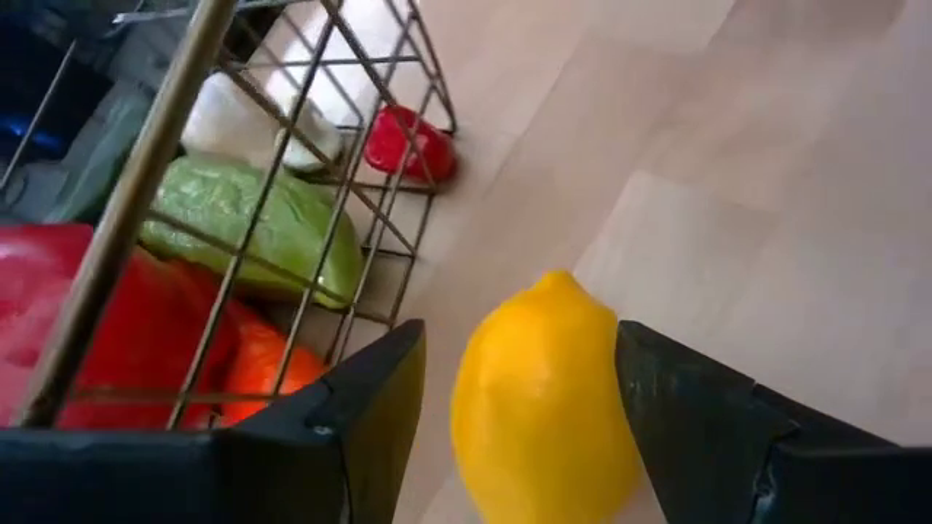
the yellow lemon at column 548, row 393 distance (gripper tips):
0.013 m
